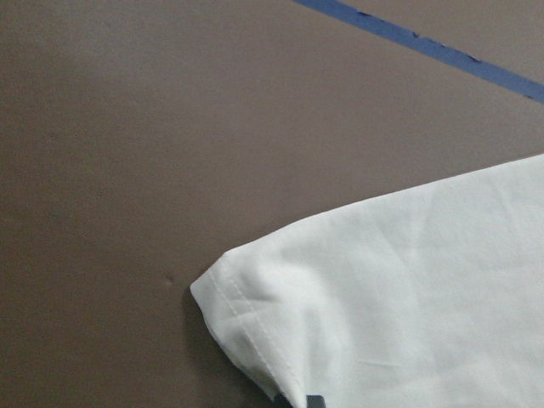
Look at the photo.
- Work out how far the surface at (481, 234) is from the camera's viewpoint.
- 7.0 inches.
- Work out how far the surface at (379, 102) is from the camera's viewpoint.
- 7.5 inches.
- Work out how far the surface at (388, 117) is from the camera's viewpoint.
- 7.4 inches.
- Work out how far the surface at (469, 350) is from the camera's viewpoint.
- 6.6 inches.
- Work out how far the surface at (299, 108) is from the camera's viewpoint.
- 7.4 inches.
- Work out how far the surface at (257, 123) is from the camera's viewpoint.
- 7.3 inches.
